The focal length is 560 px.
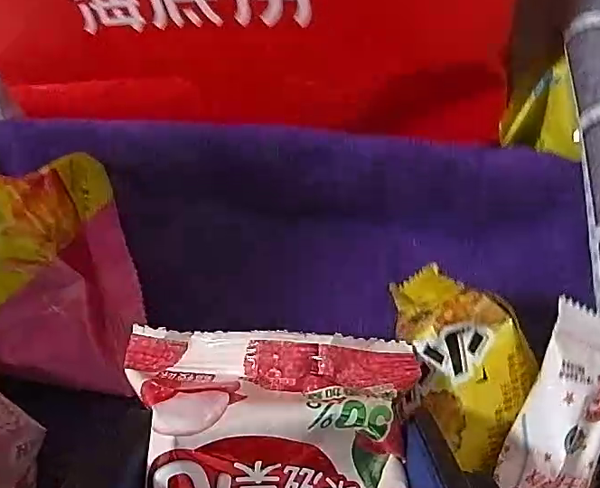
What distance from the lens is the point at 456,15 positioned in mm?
159

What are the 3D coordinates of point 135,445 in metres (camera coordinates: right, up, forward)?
(-0.031, -0.038, 0.096)

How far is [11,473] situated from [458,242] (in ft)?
0.538

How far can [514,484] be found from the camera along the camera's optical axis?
113 millimetres

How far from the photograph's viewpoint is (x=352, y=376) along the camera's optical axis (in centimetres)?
11.0

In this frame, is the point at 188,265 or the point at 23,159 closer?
the point at 188,265

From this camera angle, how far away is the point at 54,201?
184mm

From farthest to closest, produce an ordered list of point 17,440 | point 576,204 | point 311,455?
point 576,204 → point 17,440 → point 311,455

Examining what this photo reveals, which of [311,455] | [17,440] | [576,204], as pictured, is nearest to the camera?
[311,455]

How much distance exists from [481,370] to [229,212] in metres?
0.126

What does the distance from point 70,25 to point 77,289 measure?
0.105m

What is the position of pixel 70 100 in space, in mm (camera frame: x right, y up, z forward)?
(-103, 66, 232)

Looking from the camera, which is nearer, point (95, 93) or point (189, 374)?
point (189, 374)

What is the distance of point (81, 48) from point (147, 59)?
0.031 meters

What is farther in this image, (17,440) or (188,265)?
(188,265)

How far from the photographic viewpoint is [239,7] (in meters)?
0.173

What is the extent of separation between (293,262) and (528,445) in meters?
0.113

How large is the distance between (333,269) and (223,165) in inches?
2.29

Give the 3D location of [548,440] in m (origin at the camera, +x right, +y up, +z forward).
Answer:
(0.056, -0.043, 0.110)

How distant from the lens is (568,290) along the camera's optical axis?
0.167m

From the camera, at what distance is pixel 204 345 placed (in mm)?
113

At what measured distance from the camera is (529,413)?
0.375 feet

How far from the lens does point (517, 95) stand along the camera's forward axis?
195mm
